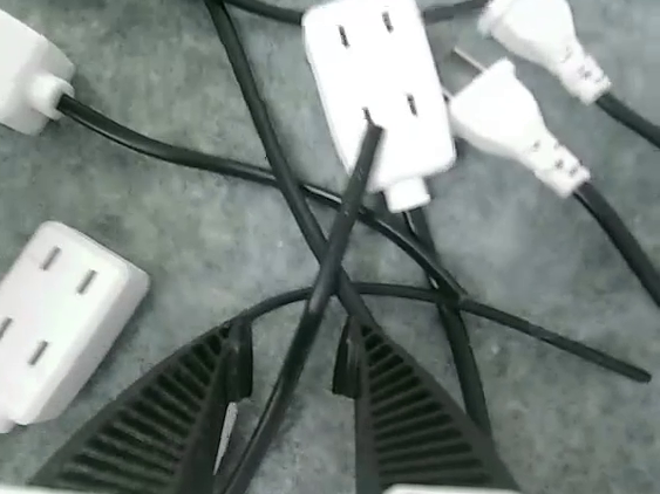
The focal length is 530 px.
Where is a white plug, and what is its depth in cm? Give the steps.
Location: (508, 116)
Opposite edges: (471, 80), (543, 183)
Apparent size = √((543 - 471)² + (183 - 80)²) = 126 px
Real size ≈ 3.4 cm
Depth = focal length × real size / apparent size = 530 × 3.4 / 126 = 14.3 cm
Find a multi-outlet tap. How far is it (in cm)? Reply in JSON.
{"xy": [379, 75], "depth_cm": 13.9}
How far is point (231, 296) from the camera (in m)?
0.16
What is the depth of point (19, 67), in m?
0.15
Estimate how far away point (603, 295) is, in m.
0.15
